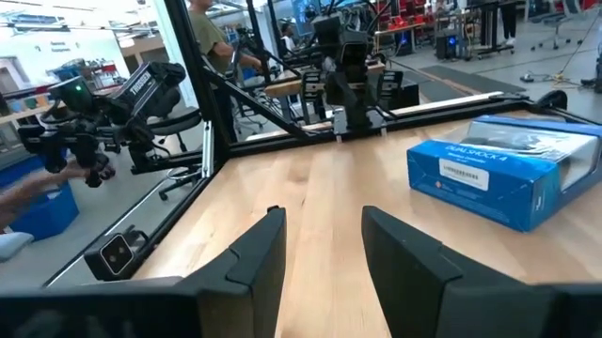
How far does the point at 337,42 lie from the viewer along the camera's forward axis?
0.565 meters

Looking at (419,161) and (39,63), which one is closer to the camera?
(419,161)

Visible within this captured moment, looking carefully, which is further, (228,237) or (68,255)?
(68,255)

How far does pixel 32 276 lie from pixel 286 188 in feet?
7.810

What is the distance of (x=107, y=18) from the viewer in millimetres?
4549

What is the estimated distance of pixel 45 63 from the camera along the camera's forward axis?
402.5 centimetres

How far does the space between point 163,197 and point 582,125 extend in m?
2.768

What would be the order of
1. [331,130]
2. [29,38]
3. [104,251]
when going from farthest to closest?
[29,38]
[331,130]
[104,251]

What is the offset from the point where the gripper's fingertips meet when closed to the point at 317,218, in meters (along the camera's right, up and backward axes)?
(0.013, -0.051, -0.321)

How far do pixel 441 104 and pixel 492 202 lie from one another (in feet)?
1.804

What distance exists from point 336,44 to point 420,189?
0.308 m

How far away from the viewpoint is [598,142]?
0.370 metres

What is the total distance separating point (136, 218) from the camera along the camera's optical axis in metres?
2.413

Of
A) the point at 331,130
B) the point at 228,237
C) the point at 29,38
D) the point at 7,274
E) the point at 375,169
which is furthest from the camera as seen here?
the point at 29,38

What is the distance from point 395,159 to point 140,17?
5559 mm

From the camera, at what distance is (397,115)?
2.583ft

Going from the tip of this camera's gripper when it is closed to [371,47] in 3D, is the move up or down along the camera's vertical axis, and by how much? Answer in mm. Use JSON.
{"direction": "up", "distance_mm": 235}

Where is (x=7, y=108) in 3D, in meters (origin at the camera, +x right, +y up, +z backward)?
(-2.762, 0.575, -2.825)

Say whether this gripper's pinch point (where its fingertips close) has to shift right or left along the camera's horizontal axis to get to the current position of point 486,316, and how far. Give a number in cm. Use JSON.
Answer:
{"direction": "right", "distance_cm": 1.8}

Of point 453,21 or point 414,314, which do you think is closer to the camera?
point 414,314

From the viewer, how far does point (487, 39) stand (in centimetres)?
520.8

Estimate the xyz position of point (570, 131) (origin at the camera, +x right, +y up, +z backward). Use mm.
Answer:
(355, 50, -396)

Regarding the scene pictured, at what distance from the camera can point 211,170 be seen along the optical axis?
2.382 ft

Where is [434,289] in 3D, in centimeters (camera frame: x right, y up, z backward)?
(2.6, -2.4, -6.0)

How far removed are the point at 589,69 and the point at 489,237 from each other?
4902mm

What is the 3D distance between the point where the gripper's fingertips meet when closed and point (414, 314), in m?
0.045

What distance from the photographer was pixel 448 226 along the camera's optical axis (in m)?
0.363
